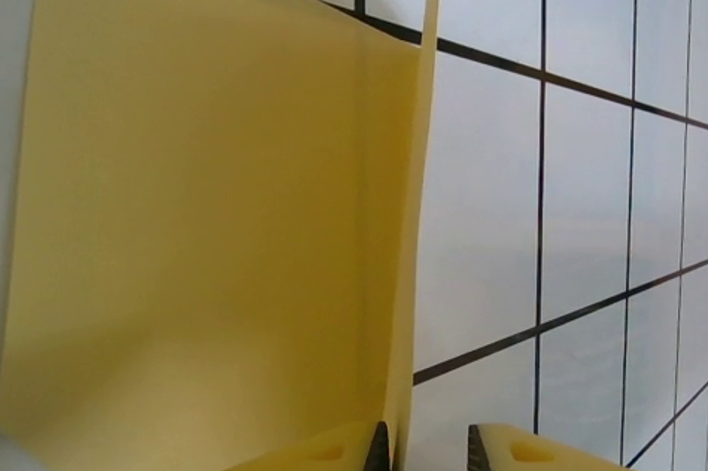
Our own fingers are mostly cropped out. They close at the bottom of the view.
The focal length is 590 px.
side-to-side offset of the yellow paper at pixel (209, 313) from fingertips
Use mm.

left 45

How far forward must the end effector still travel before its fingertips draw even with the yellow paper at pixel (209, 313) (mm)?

33

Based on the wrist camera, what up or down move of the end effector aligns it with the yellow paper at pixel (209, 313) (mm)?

up 3

